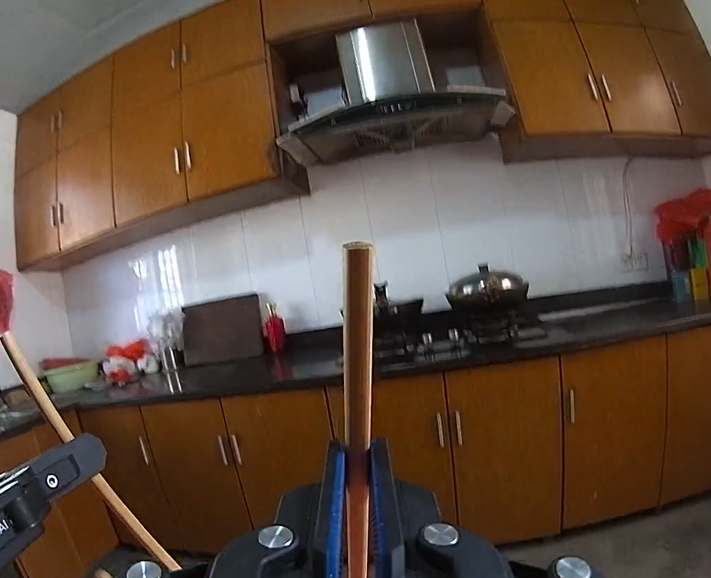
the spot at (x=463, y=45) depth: 1.80 m
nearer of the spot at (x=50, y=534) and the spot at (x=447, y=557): The spot at (x=447, y=557)
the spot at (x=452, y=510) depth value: 1.29 m
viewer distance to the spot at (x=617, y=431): 1.19 m
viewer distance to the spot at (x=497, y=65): 1.52 m
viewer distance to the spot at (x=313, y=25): 1.55 m
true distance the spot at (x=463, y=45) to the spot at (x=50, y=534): 2.82 m
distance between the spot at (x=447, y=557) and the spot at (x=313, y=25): 1.90 m
